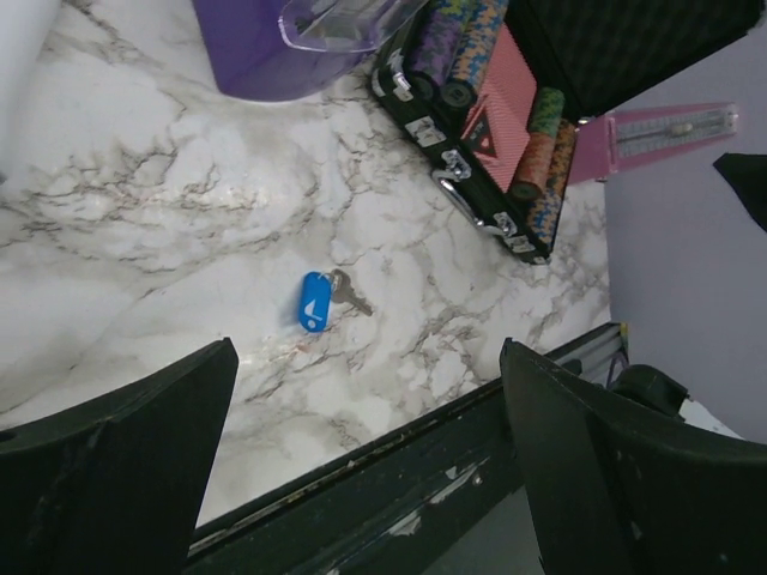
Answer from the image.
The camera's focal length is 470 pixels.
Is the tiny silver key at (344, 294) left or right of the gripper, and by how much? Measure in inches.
Left by 1in
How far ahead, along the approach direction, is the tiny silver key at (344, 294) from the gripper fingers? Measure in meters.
About 0.15m
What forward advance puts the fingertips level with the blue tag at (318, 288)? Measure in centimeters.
About 14cm
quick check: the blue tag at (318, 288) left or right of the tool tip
Left
